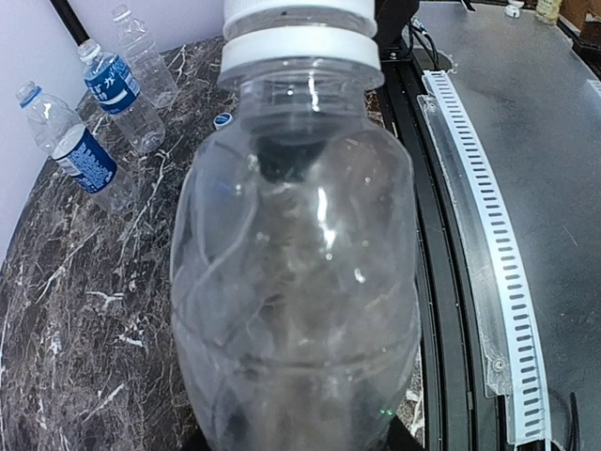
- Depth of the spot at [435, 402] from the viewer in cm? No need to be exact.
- 24 cm
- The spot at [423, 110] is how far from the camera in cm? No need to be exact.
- 42 cm
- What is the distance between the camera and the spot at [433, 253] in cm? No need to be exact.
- 32 cm
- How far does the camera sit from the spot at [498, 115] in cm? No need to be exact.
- 39 cm
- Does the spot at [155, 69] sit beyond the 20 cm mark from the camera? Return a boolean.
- true
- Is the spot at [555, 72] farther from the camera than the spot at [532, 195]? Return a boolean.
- true
